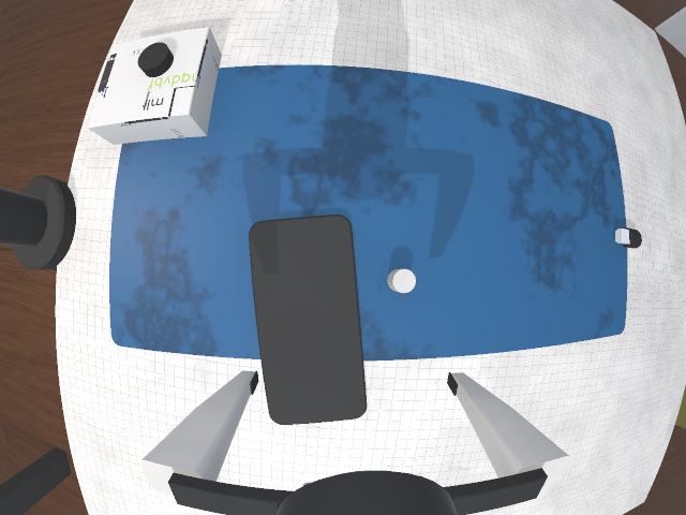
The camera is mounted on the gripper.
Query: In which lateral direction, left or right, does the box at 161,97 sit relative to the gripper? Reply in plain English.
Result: Relative to the end effector, the box at 161,97 falls on the left.
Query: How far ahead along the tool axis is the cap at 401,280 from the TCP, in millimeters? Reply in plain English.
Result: In the gripper's forward direction, the gap from the tips to the cap at 401,280 measures 68 millimeters.
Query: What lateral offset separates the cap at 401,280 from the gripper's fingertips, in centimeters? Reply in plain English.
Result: With respect to the gripper tips, the lateral displacement of the cap at 401,280 is 3.6 centimeters to the right.
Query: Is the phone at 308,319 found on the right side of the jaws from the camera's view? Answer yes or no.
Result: No
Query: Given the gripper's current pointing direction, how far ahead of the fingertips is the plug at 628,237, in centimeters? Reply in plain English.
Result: The forward offset of the plug at 628,237 from the gripper's fingertips along the gripper's axis is 9.8 centimeters.
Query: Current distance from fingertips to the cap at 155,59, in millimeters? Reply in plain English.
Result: From the fingertips, the distance to the cap at 155,59 comes to 261 millimeters.
